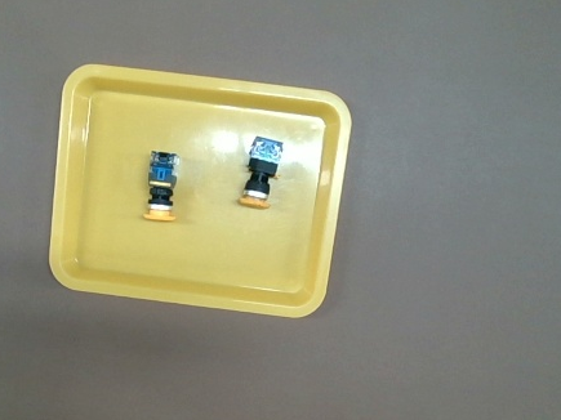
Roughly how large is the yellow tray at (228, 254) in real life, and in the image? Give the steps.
Actual span ≈ 33.1 cm
Edges: (57, 173), (338, 208)
Apparent span = √((338 − 57)² + (208 − 173)²) = 283 px
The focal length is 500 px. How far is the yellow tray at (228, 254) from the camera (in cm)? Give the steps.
Distance = focal length × actual span / apparent span = 500 × 33.1 / 283 = 58.5 cm
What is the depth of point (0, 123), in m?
0.607
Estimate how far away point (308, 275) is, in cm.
60.7
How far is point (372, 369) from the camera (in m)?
0.624
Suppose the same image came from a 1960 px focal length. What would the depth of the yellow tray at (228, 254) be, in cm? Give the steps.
Distance = focal length × actual span / apparent span = 1960 × 33.1 / 283 = 229.2 cm
